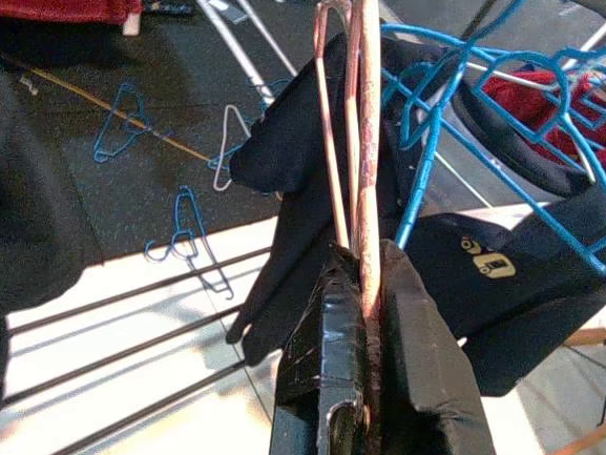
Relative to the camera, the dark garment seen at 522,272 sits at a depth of 430 millimeters.
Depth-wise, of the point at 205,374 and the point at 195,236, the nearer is the point at 205,374.
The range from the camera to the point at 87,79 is 1171 millimeters.
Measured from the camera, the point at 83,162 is 1038 millimeters away.
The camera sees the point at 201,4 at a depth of 1578 millimeters.
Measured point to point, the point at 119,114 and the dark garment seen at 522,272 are 1080 millimeters apart.
